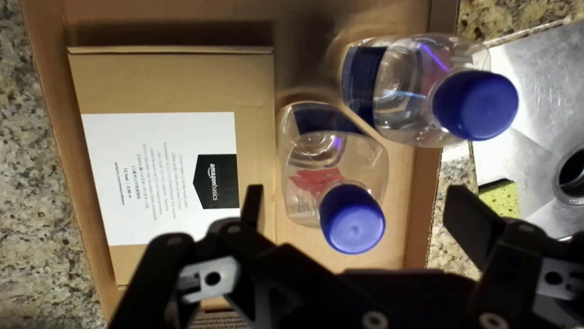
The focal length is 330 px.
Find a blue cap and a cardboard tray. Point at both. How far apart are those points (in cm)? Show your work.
Blue cap: at (475, 102), depth ≈ 13.9 cm
Cardboard tray: at (305, 26), depth ≈ 29.4 cm
Gap across the image ≈ 11.6 cm
Depth gap = 29.4 - 13.9 = 15.5 cm
Straight-line distance = sqrt(gap across the image^2 + depth gap^2) = sqrt(11.6^2 + 15.5^2) = 19.4 cm
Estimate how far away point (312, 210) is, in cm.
19.1
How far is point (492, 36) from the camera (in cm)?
30.8
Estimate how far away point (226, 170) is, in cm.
30.5
